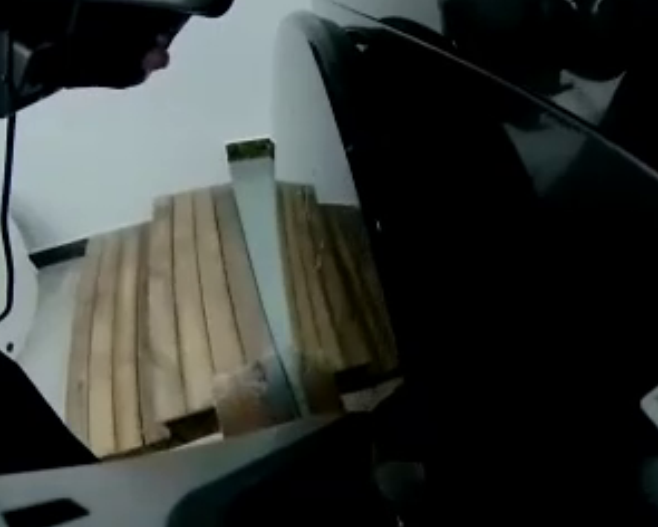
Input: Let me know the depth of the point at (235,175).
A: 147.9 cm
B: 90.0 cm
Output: A
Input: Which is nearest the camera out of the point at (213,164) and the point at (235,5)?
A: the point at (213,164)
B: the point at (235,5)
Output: B
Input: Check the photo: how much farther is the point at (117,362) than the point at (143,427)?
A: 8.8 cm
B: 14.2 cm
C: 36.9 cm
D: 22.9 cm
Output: B
